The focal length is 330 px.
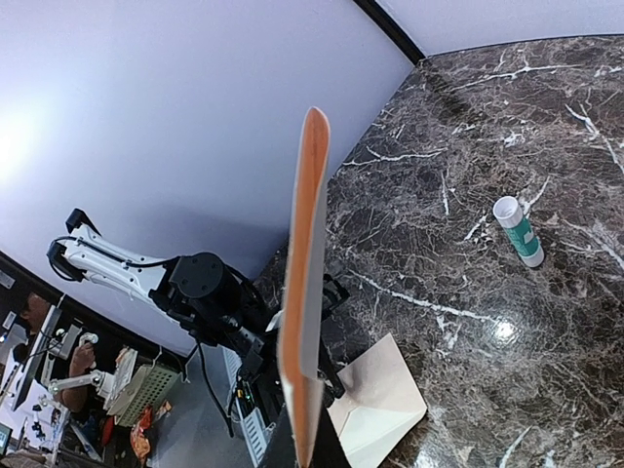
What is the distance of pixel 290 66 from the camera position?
0.687m

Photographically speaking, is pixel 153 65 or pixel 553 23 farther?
pixel 153 65

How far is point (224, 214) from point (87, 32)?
518 mm

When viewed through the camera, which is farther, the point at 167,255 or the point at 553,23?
the point at 167,255

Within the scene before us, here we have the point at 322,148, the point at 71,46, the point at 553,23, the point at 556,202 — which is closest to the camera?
the point at 322,148

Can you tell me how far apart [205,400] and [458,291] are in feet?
1.799

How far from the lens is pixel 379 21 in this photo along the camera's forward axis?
2.318 ft

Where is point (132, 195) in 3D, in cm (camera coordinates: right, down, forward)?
(-36.6, -8.4, 65.0)

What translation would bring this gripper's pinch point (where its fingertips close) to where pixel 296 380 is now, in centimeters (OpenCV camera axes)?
(-0.2, -1.4, -1.2)

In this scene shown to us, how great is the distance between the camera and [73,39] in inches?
19.87

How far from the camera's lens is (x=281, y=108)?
708mm

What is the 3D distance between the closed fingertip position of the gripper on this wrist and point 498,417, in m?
0.240

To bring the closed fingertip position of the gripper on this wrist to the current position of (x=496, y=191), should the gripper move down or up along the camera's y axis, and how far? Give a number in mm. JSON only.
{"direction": "up", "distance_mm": 105}

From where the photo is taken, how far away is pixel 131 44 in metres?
0.556

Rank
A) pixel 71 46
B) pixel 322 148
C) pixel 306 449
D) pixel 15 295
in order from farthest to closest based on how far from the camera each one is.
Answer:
1. pixel 15 295
2. pixel 71 46
3. pixel 322 148
4. pixel 306 449

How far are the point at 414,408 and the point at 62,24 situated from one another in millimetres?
899

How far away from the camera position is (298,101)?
2.349 feet

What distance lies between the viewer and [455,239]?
0.379 metres

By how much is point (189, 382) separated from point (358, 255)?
523 millimetres

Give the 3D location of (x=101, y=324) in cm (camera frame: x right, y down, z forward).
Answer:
(-48.7, 21.6, 69.0)

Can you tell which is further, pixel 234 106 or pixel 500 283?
pixel 234 106

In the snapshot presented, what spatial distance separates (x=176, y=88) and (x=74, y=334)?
0.710 metres

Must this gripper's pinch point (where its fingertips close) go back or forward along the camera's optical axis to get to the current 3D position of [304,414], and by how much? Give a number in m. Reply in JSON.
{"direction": "back", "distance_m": 0.017}

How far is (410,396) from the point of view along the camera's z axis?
0.308 m

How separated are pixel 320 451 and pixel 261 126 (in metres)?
0.708

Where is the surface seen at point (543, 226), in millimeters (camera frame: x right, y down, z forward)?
(251, -9, 287)

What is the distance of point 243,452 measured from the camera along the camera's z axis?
17.32 inches
